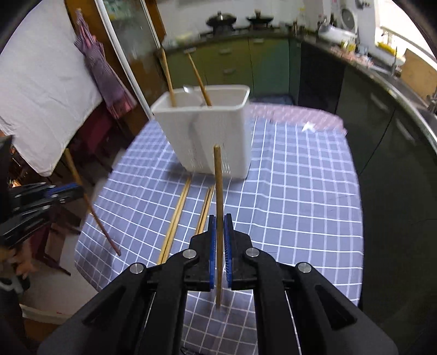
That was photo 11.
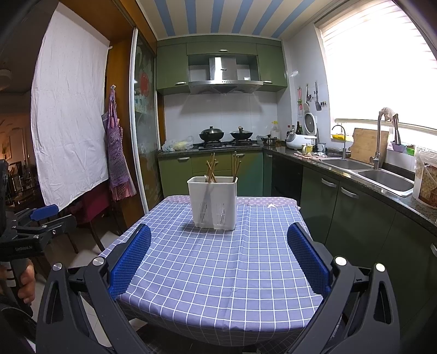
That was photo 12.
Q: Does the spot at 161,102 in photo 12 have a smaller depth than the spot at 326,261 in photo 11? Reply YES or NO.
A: NO
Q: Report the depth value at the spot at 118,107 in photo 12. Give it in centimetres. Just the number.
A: 123.6
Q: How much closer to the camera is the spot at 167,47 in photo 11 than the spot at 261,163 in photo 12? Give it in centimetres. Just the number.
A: 72.0
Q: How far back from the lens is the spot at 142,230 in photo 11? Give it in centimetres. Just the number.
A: 29.2
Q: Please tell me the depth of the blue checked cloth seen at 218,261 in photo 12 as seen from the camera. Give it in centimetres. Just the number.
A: 37.8
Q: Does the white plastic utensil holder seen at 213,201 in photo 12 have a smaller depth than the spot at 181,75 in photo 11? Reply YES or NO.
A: YES
